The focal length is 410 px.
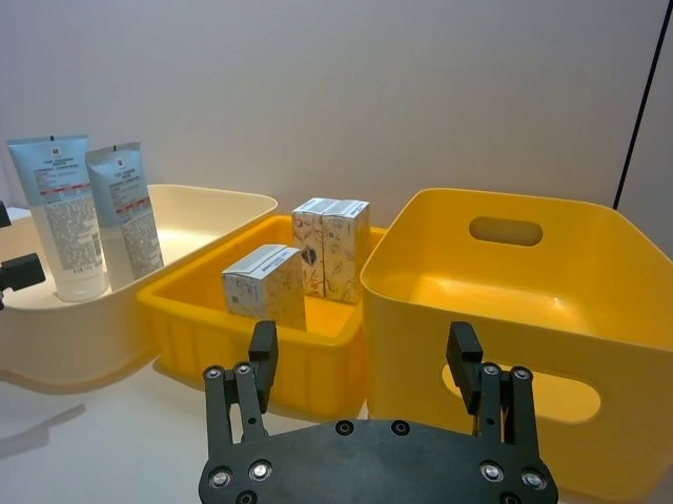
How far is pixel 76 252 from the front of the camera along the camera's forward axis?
0.44 m

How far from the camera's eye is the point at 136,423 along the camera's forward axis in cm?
29.8

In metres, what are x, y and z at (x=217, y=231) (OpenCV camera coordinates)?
(-0.184, -0.031, 0.627)

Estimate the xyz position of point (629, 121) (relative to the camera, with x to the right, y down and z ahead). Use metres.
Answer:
(0.291, -0.131, 0.409)

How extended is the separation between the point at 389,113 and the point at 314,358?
0.32m

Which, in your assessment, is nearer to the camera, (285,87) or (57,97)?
(285,87)

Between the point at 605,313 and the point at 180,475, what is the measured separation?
0.39 meters

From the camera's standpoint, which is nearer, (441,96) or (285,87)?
(441,96)

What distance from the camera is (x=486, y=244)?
0.49 m

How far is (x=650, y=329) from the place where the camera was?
305mm

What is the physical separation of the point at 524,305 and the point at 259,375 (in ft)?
1.32

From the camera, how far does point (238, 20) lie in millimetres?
513

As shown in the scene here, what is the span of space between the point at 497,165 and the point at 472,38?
0.451 feet

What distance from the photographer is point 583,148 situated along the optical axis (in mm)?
431

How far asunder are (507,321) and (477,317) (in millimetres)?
14

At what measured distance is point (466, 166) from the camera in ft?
1.57

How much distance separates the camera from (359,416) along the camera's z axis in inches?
12.23

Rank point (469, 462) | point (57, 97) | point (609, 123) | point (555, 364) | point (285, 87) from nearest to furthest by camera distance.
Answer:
point (469, 462) < point (555, 364) < point (609, 123) < point (285, 87) < point (57, 97)

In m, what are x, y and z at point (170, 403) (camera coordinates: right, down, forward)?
(-0.129, 0.117, 0.317)

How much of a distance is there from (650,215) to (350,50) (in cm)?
37.4

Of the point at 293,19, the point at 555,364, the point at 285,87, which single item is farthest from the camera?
the point at 285,87

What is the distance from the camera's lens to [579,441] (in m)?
0.23

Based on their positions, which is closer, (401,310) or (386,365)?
(401,310)
